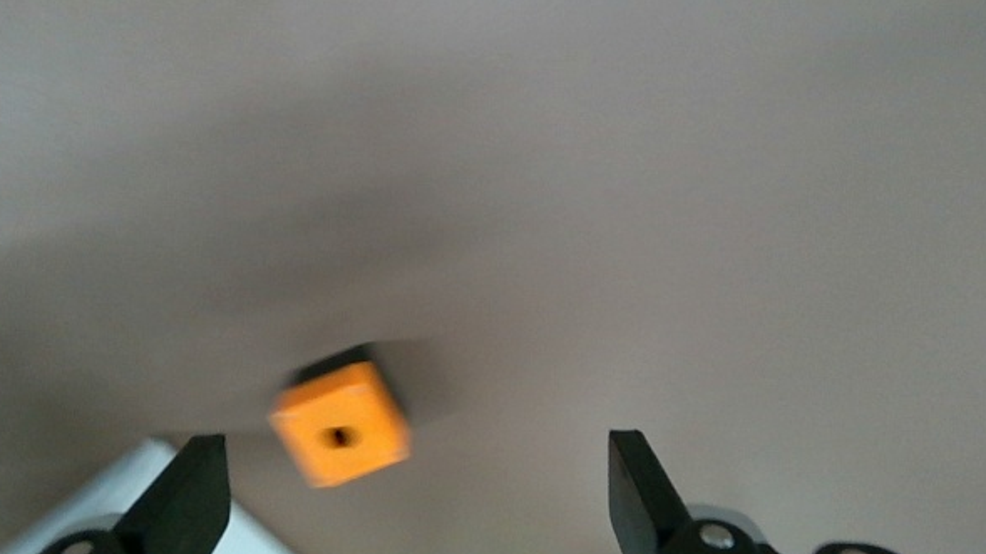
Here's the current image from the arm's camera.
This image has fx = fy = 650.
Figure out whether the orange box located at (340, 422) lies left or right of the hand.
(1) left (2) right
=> 1
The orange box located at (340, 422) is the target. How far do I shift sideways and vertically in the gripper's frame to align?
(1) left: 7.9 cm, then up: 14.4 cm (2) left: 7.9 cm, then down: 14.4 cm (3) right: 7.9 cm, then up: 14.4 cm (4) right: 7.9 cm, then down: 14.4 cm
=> 2
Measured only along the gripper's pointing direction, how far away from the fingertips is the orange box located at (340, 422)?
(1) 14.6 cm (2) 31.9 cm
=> 2
